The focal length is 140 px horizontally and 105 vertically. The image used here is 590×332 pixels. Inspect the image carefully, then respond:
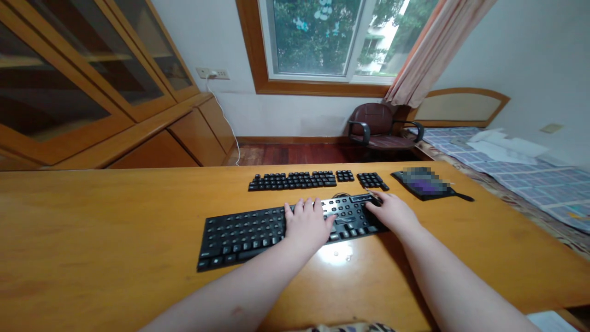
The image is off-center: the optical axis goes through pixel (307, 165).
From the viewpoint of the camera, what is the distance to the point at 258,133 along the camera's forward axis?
1941mm

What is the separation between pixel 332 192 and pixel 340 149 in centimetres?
161.4

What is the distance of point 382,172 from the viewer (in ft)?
1.732

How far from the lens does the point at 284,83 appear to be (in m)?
1.327

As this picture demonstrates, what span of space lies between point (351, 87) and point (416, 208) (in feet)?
4.970

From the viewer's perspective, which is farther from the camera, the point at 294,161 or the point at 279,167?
the point at 294,161

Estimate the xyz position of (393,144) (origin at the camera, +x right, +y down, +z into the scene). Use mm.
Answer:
(759, -247, 1267)

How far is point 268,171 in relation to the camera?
1.659 ft

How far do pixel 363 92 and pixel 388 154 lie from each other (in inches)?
38.63

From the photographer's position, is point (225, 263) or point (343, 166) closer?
point (225, 263)

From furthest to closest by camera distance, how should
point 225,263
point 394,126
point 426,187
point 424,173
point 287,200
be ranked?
point 394,126, point 424,173, point 426,187, point 287,200, point 225,263

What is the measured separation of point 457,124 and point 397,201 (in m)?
2.114

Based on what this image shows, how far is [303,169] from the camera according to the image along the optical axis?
0.524m

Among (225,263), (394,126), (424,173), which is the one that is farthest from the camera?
(394,126)

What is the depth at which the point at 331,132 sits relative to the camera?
1.831 meters

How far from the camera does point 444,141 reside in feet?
4.465

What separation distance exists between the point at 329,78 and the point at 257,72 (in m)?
0.626

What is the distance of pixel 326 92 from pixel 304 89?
8.78 inches

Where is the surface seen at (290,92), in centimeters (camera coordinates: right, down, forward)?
(-16.0, -95.2, 140.9)

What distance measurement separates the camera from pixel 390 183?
483 mm

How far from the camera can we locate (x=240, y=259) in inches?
11.07

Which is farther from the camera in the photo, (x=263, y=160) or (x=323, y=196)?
(x=263, y=160)

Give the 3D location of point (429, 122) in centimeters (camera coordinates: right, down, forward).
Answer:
(136.8, -64.0, 160.6)
